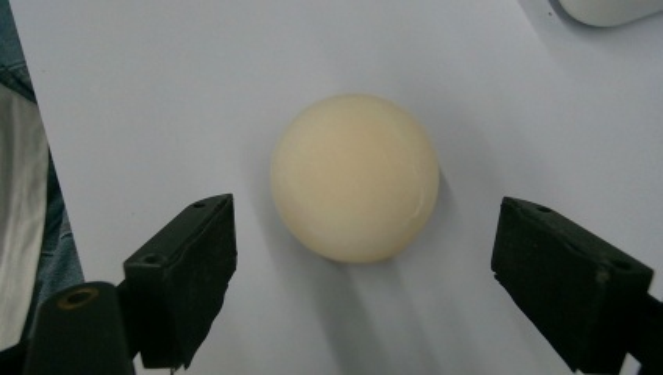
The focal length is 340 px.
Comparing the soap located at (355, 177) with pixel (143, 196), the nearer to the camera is the soap located at (355, 177).
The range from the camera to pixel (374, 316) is 5.8 inches.
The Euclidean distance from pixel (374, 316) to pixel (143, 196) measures 4.7 inches.
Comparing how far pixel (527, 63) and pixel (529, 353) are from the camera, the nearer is pixel (529, 353).
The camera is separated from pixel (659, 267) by 6.0 inches.
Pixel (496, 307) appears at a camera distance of 5.8 inches.
